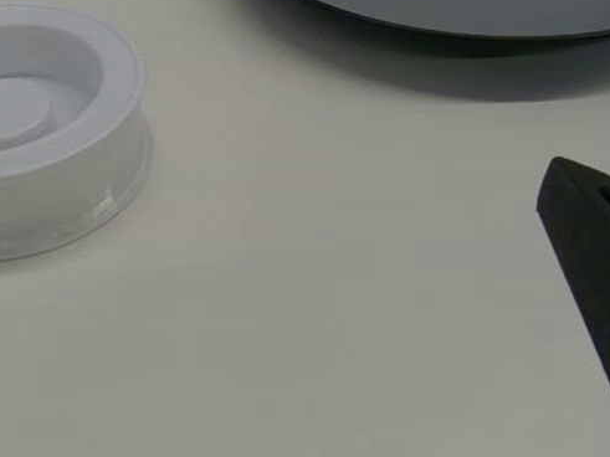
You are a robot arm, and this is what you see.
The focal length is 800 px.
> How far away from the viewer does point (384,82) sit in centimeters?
Estimated at 32.3 centimetres.
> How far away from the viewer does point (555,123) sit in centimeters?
Estimated at 30.8 centimetres.
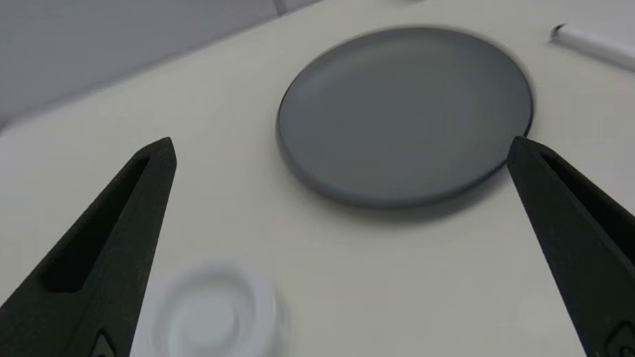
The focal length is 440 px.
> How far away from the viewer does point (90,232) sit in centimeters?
Estimated at 8.6 centimetres.
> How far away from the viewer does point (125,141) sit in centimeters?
Estimated at 49.0 centimetres.
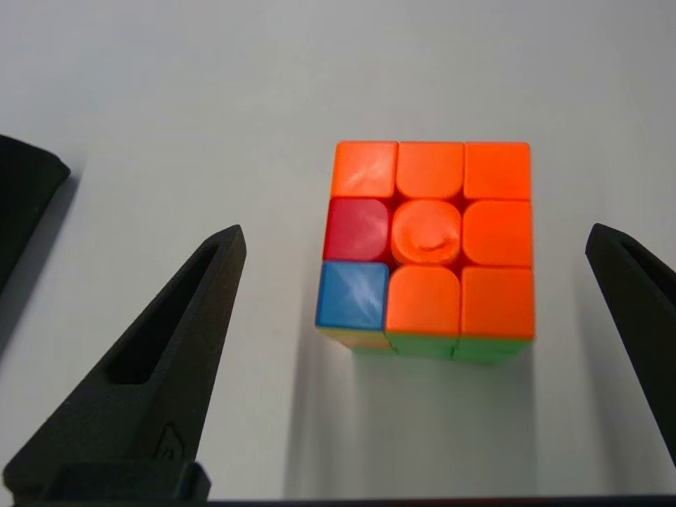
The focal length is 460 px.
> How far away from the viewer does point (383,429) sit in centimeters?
Estimated at 15.7 centimetres.
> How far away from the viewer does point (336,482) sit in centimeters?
Estimated at 15.5 centimetres.
